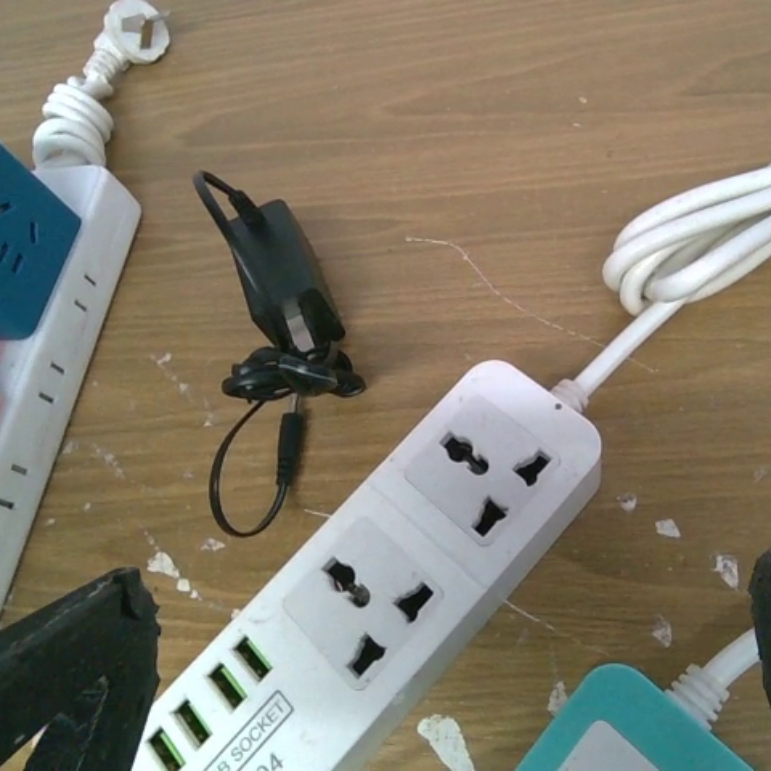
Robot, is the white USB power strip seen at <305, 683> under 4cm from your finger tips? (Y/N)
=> N.
